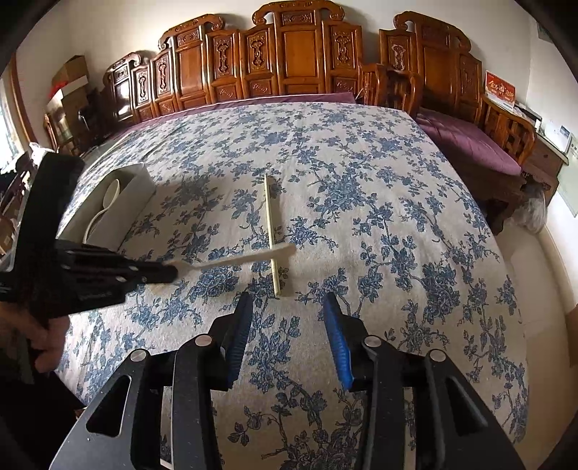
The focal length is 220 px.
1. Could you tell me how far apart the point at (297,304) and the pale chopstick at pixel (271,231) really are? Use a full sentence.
The segment joining the point at (297,304) and the pale chopstick at pixel (271,231) has a length of 9.1 centimeters.
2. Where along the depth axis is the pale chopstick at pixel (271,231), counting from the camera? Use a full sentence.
In camera coordinates, the pale chopstick at pixel (271,231) has a depth of 24.8 centimeters.
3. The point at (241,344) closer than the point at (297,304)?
Yep.
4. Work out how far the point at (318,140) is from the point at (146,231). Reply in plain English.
Straight-line distance, the point at (318,140) to the point at (146,231): 34.0 centimeters.
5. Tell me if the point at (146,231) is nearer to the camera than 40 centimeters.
Yep.
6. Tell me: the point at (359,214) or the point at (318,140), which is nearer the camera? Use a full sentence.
Between the point at (359,214) and the point at (318,140), the one that comes first in depth is the point at (359,214).
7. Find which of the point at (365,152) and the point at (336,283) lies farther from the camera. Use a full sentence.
From the camera's viewpoint, the farther of the point at (365,152) and the point at (336,283) is the point at (365,152).
